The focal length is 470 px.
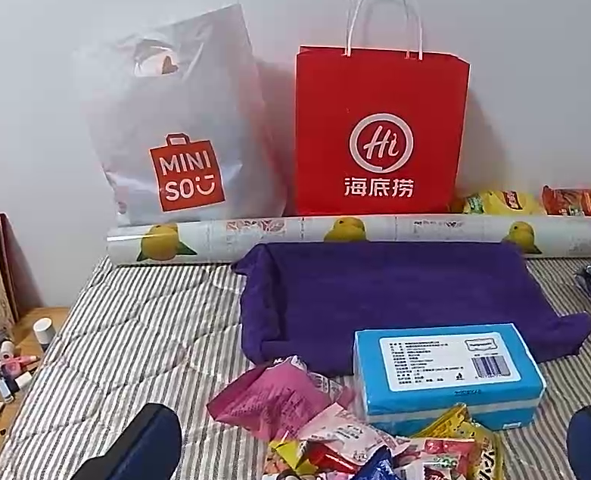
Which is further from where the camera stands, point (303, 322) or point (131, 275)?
point (131, 275)

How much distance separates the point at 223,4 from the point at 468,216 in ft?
1.56

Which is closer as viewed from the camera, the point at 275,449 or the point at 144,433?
the point at 144,433

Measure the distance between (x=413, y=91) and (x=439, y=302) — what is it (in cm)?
27.0

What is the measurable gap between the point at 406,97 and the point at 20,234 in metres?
0.73

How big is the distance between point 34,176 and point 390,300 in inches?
25.73

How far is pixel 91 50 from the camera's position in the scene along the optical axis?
0.55m

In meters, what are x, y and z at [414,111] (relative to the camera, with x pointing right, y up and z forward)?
(0.150, 0.169, 0.577)

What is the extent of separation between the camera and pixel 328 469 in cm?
32.1

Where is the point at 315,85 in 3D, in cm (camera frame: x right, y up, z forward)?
(2.1, 19.5, 56.8)

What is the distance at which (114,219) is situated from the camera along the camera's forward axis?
78.3 cm

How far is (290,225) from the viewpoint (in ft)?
1.98

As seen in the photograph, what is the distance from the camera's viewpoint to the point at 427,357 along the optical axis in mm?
371

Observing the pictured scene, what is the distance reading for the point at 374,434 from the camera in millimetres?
321

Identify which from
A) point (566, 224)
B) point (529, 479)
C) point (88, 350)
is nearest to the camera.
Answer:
point (529, 479)

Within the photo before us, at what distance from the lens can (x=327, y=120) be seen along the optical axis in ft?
1.93

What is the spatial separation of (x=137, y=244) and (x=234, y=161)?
0.17 m

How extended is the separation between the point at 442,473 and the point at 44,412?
0.37 metres

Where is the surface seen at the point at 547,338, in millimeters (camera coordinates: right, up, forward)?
(257, -100, 420)

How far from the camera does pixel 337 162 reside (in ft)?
2.03

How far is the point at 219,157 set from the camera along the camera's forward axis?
0.58 meters

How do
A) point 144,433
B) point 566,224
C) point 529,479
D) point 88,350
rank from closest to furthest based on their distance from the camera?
point 144,433, point 529,479, point 88,350, point 566,224

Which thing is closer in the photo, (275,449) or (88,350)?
(275,449)
